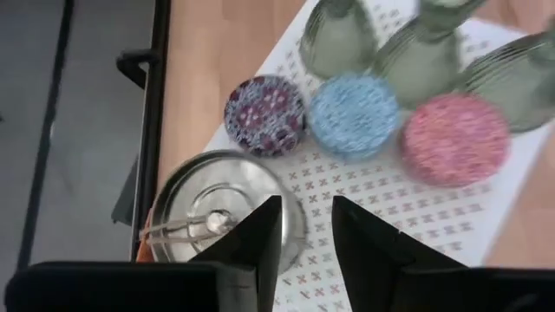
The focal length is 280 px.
What's the camera depth reading for the blue holder near (355, 114)? Use inches. Answer: 7.7
Does the purple holder near (265, 113) measure wider than 4 inches across? (Y/N) Answer: N
camera to the pink holder near (455, 138) distance pls
Use inches. Answer: 7.1
Measure the straight-line distance from the pink holder near (455, 138) to the purple holder near (265, 113). Use inches. Answer: 5.1
